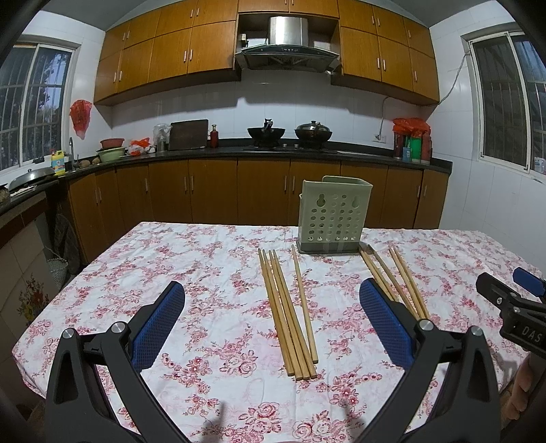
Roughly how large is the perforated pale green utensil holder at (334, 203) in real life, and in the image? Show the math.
True size ≈ 15.8 cm
Edges: (332, 252), (337, 176)
Apparent size = √((337 − 332)² + (252 − 176)²) = 76 px
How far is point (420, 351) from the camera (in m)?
0.050
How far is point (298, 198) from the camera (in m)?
1.585
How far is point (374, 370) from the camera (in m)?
0.167
